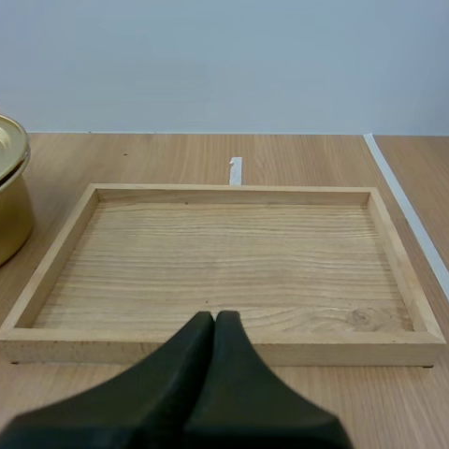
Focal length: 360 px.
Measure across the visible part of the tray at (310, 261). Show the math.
True size ≈ 26.1 cm
Opposite edges: (35, 272), (416, 277)
Size in the image = √((416 - 35)² + (277 - 272)²) = 381 px
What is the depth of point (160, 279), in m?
0.263
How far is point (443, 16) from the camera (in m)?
0.373
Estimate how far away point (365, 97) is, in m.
0.429
